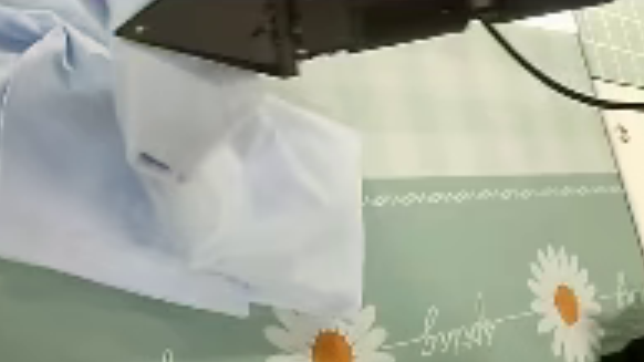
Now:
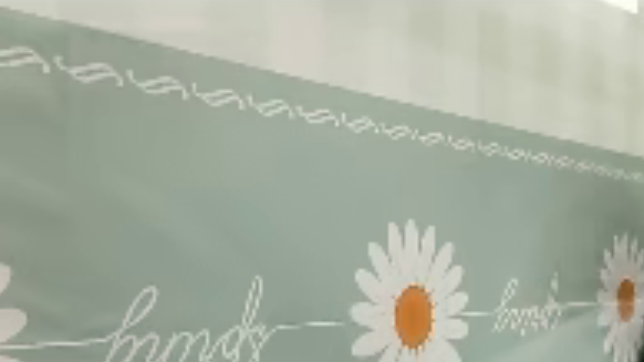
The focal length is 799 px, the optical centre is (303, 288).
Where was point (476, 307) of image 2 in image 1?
[398, 338]
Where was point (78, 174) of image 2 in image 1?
out of view
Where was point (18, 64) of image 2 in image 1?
out of view
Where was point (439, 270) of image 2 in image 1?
[350, 313]
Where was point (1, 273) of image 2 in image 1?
out of view
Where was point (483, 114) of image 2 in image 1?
[365, 172]
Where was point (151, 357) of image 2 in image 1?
out of view
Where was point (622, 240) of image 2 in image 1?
[547, 251]
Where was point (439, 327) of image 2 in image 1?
out of view
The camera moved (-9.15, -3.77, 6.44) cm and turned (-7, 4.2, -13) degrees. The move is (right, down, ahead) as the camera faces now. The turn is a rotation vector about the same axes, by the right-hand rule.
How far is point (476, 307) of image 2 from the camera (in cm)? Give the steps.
Match in image 1: (398, 338)
Lens distortion: small
With the camera's turn undone = (398, 338) rotated by (7, -4.2, 13) degrees = (337, 254)
Disparity in x = 337 − 476 = -139 px
Pixels from centre = 337 − 303 = 34 px
Depth = (focal length × move right − pixels from centre × move ahead) / disparity = (799 × (-9.15) − 34 × 6.44) / (-139) = (-7310.85 − 218.96) / (-139) = -7529.81 / (-139) = 54.2 cm
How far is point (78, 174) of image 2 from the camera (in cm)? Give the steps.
Match in image 1: out of view, so can't triangulate
Depth ≈ 33.2 cm
